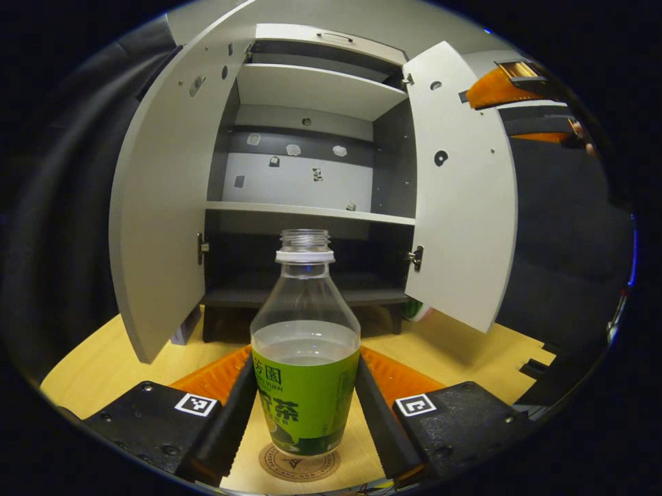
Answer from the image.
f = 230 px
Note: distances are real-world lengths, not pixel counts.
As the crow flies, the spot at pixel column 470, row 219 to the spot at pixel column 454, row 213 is four centimetres.
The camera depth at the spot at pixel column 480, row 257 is thirty centimetres.
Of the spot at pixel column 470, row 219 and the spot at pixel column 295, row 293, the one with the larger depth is the spot at pixel column 470, row 219.
